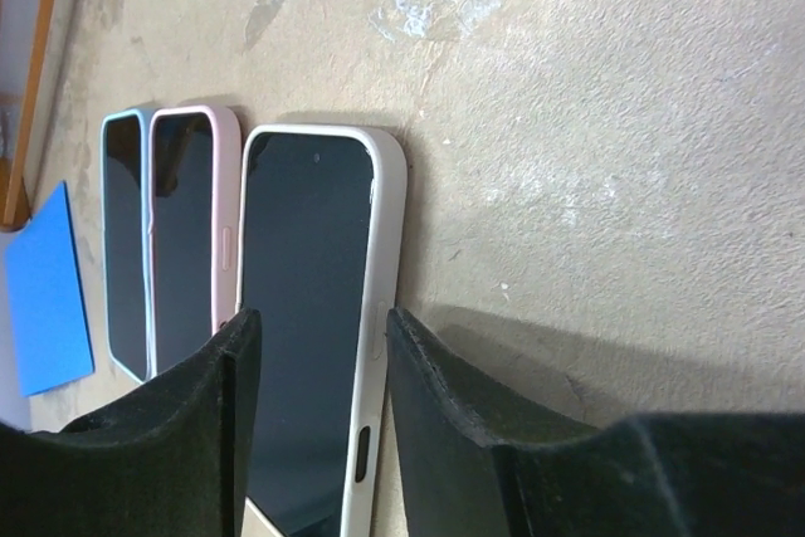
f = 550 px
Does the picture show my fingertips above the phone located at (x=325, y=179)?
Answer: no
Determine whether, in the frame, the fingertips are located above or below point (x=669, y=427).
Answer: above
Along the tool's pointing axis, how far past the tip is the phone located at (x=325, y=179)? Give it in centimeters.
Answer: 4.2 centimeters
